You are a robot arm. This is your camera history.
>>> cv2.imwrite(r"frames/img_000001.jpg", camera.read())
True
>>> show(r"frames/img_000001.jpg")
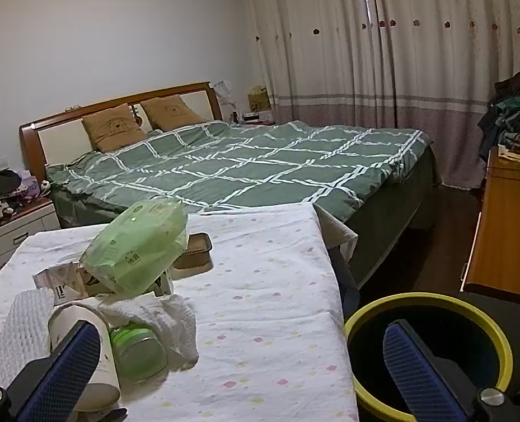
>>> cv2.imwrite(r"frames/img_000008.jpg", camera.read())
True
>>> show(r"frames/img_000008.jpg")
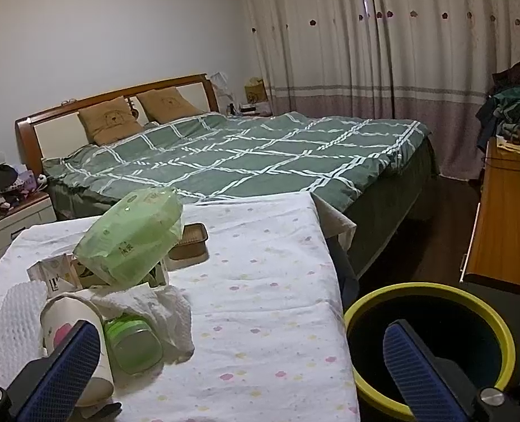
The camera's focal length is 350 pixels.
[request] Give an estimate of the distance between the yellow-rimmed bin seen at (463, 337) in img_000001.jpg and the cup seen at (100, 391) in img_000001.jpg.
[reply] around 47.5 centimetres
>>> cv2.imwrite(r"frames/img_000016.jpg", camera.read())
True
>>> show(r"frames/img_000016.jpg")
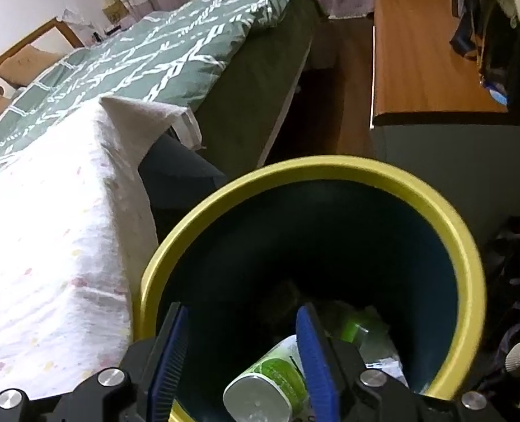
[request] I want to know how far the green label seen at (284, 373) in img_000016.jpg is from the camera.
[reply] around 22.8 centimetres
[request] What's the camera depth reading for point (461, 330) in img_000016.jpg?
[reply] around 15.3 centimetres
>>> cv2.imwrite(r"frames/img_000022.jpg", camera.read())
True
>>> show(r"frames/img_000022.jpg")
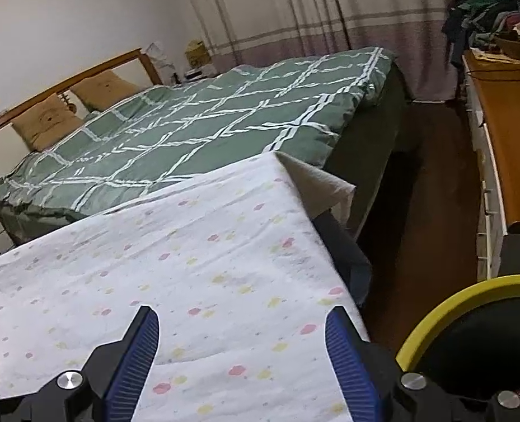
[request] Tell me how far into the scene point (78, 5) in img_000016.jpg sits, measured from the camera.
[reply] around 260.1 centimetres
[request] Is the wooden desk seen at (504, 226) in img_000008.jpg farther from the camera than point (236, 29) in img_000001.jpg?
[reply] no
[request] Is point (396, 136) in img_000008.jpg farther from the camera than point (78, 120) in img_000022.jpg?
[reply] no
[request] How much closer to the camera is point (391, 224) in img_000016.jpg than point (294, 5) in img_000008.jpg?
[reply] 283.0 centimetres
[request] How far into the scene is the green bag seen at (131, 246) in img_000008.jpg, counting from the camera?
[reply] around 36.5 centimetres
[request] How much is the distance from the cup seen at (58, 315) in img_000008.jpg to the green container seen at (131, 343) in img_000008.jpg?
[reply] around 7.9 centimetres
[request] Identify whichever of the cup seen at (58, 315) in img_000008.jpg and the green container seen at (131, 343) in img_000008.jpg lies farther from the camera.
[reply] the green container
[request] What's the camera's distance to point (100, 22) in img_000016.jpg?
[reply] around 287.8 centimetres
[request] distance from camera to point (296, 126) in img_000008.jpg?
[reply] around 230.9 centimetres
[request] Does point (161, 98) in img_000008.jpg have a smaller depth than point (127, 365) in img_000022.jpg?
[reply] no
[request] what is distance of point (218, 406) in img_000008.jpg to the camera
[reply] around 26.7 centimetres
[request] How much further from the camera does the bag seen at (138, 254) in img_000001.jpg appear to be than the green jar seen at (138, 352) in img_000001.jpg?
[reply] around 6.2 centimetres
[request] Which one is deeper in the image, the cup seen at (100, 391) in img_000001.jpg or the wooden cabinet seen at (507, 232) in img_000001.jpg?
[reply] the wooden cabinet
